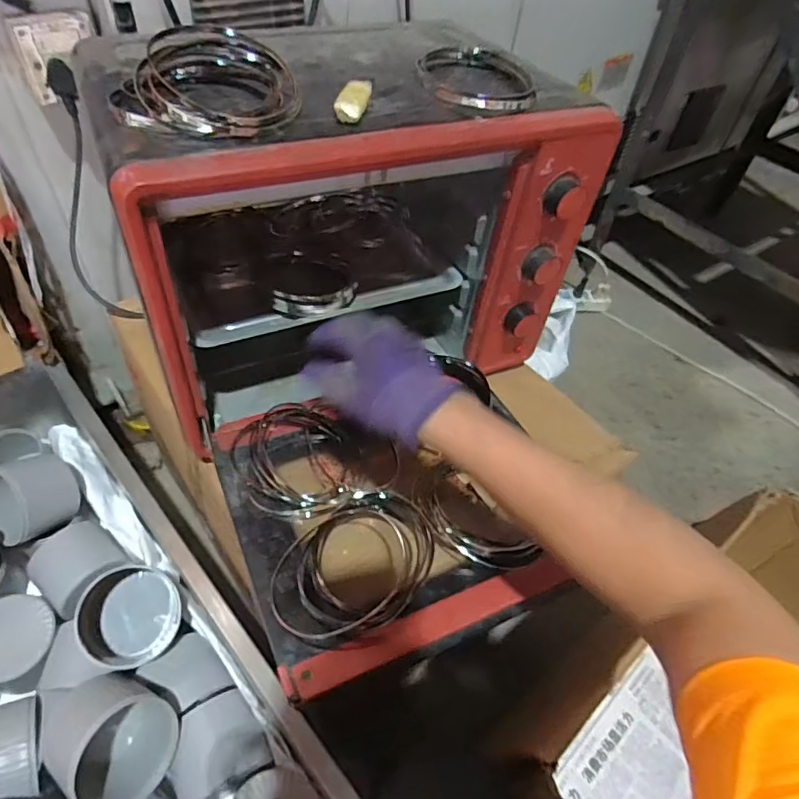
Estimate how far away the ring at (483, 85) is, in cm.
48.5
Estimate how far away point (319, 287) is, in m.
0.58
